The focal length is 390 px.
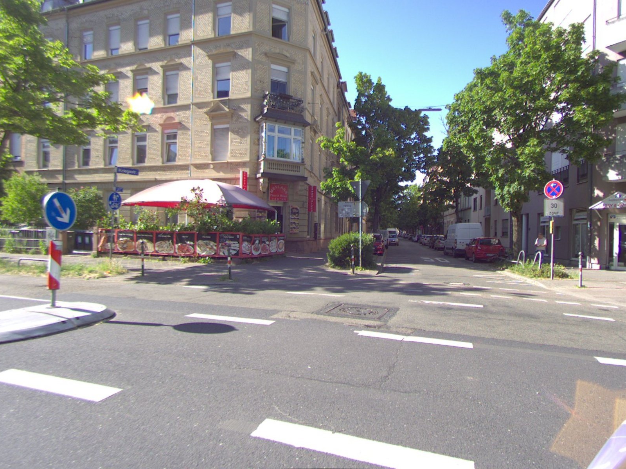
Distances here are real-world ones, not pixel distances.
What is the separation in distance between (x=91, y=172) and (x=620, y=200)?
1182 inches

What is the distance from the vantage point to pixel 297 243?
23712mm

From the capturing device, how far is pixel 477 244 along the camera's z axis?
22.4 m

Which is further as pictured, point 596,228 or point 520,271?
point 596,228

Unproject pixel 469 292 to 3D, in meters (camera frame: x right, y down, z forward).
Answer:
(3.83, 1.37, 9.43)

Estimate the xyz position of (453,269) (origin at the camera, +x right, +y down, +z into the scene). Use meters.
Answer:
(5.86, 1.42, 16.04)

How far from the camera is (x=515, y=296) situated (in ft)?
30.0

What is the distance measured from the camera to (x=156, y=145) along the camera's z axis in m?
24.6

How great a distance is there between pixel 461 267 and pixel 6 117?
18733 millimetres

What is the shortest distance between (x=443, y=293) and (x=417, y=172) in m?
31.4

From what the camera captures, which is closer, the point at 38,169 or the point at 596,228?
the point at 596,228

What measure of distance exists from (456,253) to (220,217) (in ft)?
60.0

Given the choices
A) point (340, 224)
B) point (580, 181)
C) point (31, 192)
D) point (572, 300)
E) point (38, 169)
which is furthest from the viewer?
point (340, 224)

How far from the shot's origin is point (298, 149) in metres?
23.5

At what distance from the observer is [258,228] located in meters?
17.2

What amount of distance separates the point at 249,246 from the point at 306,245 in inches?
323

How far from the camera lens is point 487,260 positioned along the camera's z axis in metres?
22.5

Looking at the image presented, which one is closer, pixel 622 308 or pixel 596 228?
pixel 622 308

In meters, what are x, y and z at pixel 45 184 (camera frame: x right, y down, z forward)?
(-15.68, -2.83, 23.27)

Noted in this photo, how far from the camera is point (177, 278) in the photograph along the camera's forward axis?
37.8 feet

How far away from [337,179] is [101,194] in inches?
650

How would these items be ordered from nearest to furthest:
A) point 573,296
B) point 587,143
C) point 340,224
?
point 573,296 < point 587,143 < point 340,224

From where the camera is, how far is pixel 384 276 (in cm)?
1296
